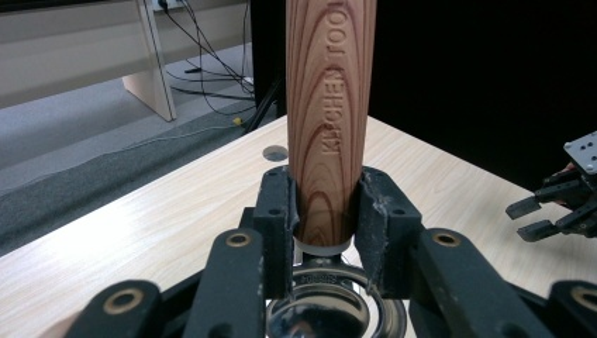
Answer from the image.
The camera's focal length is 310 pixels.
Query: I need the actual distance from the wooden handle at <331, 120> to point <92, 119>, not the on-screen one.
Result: About 199 centimeters.
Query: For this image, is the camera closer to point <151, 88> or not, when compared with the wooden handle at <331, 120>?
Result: nope
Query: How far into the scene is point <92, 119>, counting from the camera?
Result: Close to 169 centimeters.
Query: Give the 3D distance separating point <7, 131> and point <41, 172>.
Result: roughly 45 centimeters
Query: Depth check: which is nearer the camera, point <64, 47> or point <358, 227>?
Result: The closer one is point <358, 227>.
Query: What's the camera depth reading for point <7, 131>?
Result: Somewhere near 154 centimeters.
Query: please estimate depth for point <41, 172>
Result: I'd estimate 134 centimeters.
